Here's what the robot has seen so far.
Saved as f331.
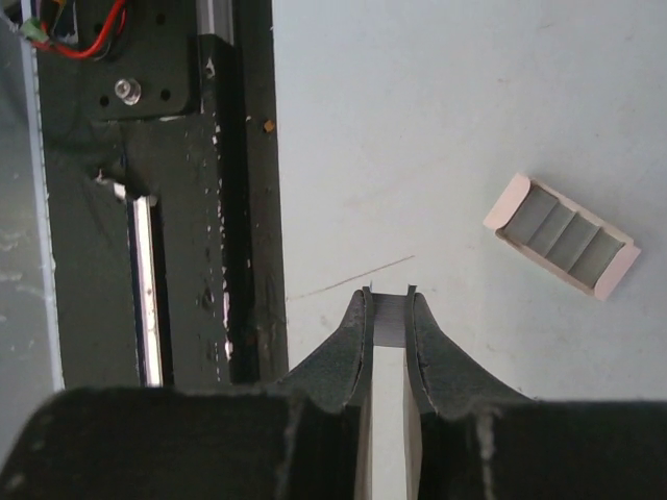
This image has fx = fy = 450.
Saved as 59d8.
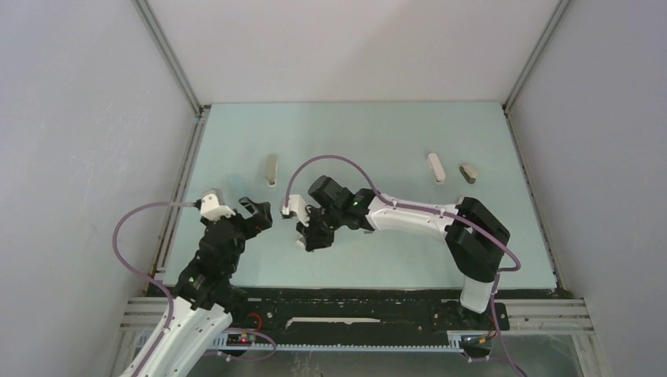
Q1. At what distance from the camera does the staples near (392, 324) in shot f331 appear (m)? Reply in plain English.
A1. The depth is 0.112 meters.

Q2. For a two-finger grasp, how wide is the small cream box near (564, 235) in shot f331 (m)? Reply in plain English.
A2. I'd put it at 0.033 meters.

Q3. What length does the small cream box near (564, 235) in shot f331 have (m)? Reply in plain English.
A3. Best guess, 0.065 meters.

